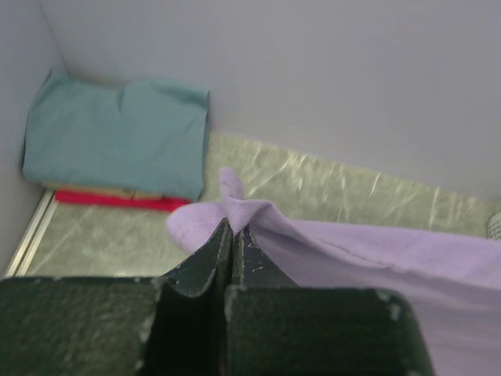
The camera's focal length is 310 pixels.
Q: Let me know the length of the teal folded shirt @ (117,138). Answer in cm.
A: 30.9cm
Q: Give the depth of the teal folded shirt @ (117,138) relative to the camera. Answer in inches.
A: 20.9in
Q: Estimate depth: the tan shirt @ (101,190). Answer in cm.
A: 53.4cm
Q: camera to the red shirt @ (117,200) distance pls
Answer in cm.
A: 55.2cm
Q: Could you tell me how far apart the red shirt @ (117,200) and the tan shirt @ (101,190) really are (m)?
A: 0.034m
